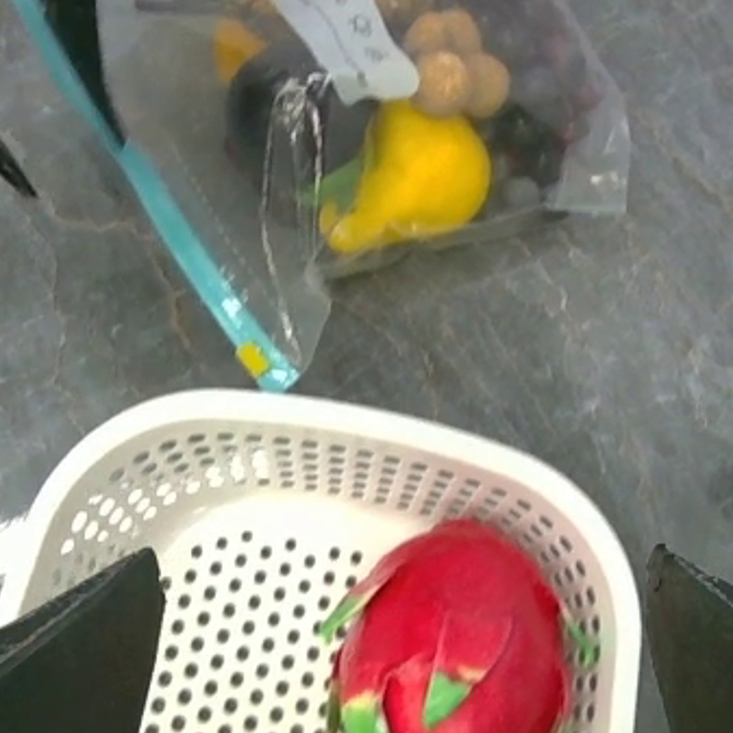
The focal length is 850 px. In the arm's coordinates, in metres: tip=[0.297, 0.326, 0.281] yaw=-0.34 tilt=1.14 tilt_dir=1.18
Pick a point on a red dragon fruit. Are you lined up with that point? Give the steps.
Red dragon fruit: at (453, 677)
Spot straight below the gripper: (355, 638)
Gap right in the image ≈ 0.034 m
Gap up in the image ≈ -0.016 m
Image right, in the arm's axes = (cos(yaw), sin(yaw)) = (cos(-0.34), sin(-0.34)) = (0.943, -0.333)
Image up, in the arm's axes = (-sin(yaw), cos(yaw)) = (0.333, 0.943)
Move = gap right × image right + gap up × image up = 0.034 × (0.943, -0.333) + (-0.016) × (0.333, 0.943) = (0.027, -0.026) m
New position = tip + move = (0.297, 0.326) + (0.027, -0.026) = (0.324, 0.300) m
Length of the move = √(0.027² + (-0.026)²) = 0.037 m
Lined up (within 0.02 m)? 0.037 ≥ 0.02, so no
